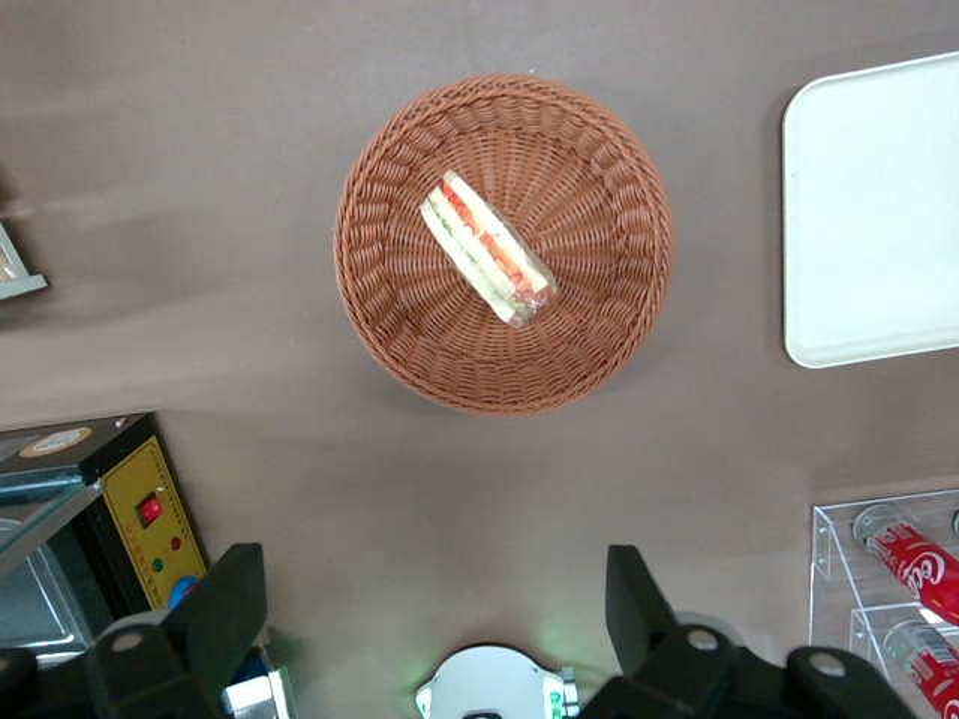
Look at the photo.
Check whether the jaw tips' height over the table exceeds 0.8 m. no
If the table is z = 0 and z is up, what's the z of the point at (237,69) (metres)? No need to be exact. approx. 0.00 m
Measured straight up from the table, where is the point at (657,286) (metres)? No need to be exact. approx. 0.05 m
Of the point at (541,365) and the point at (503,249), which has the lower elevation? the point at (541,365)
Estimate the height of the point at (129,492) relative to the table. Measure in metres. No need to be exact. approx. 0.07 m
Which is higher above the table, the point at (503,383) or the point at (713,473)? the point at (503,383)
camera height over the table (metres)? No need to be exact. approx. 0.56 m
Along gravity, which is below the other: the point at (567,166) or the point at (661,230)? the point at (567,166)
